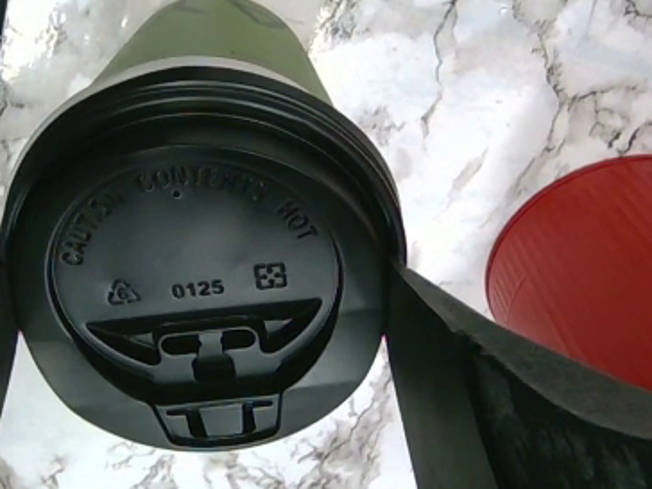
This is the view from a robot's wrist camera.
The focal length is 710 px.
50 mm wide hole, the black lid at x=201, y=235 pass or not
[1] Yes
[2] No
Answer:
2
